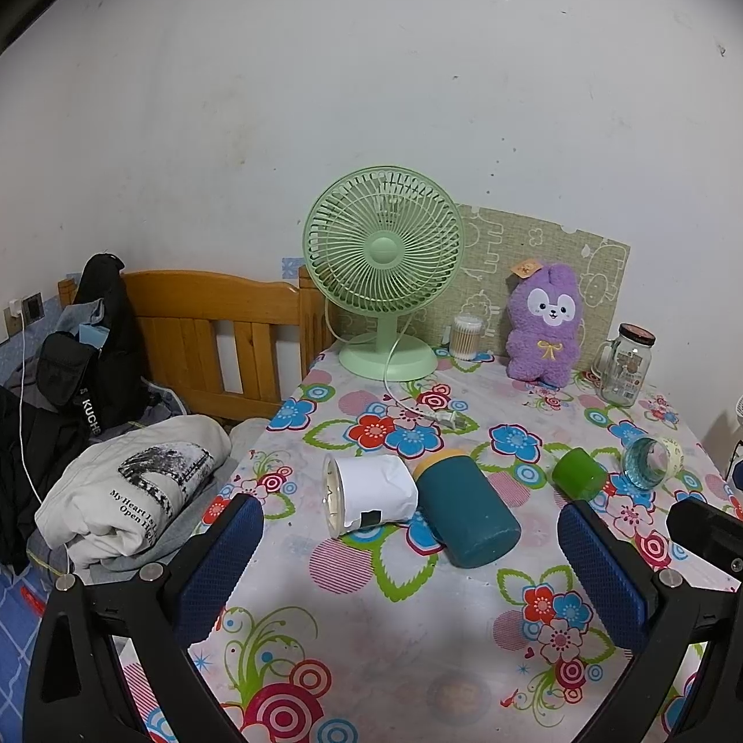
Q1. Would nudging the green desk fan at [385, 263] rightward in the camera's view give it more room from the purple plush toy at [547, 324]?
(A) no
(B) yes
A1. (A) no

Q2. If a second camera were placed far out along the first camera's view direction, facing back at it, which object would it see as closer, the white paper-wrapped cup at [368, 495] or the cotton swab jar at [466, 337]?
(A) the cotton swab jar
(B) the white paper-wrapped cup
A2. (A) the cotton swab jar

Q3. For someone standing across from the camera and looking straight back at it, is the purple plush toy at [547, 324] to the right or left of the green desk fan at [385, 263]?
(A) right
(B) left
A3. (B) left

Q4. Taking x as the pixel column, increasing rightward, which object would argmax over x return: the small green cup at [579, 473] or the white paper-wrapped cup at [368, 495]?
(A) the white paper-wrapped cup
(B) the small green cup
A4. (B) the small green cup

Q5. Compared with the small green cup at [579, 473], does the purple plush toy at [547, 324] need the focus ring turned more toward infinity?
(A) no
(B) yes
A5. (B) yes

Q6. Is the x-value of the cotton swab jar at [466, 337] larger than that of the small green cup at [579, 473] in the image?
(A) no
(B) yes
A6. (A) no

